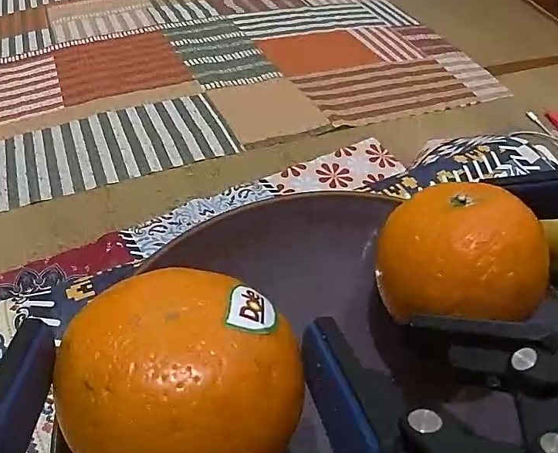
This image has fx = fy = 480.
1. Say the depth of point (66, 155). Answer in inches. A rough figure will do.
20
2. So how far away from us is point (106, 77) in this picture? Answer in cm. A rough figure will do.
61
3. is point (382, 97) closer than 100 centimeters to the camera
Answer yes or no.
Yes
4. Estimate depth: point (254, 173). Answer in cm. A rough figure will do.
52
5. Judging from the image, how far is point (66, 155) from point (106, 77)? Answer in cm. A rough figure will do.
17
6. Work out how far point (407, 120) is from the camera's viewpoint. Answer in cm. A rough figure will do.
62
